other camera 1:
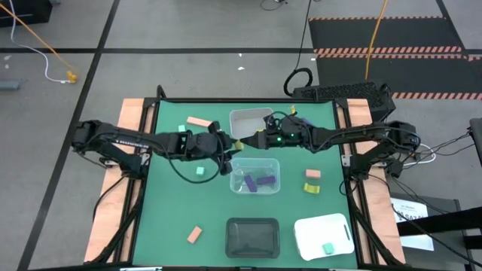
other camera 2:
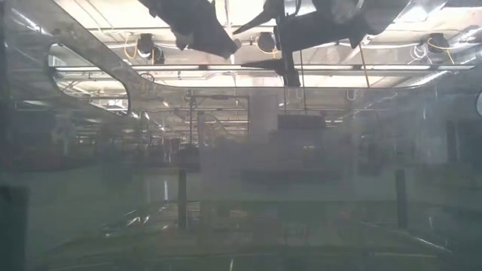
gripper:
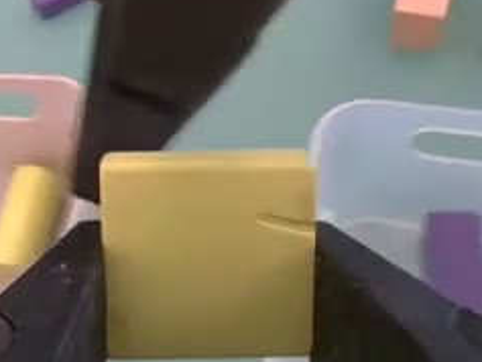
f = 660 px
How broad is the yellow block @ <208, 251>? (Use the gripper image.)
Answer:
The yellow block @ <208, 251> is roughly 3.0 centimeters across.
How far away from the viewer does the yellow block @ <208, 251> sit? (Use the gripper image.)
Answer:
The depth of the yellow block @ <208, 251> is 9.3 centimeters.
